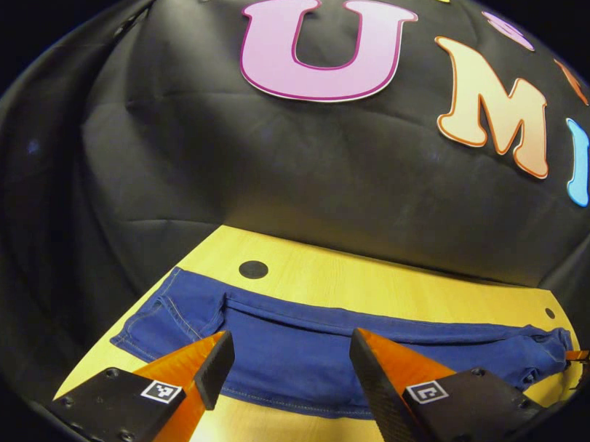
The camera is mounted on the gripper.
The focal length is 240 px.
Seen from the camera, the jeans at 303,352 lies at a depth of 253 millimetres.
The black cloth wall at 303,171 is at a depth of 418 millimetres.
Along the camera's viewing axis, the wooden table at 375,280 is 421 millimetres out.
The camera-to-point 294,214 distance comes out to 479 millimetres.
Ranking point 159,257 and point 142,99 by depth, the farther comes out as point 159,257.
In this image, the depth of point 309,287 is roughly 388 millimetres.
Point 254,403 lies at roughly 175 millimetres from the camera.
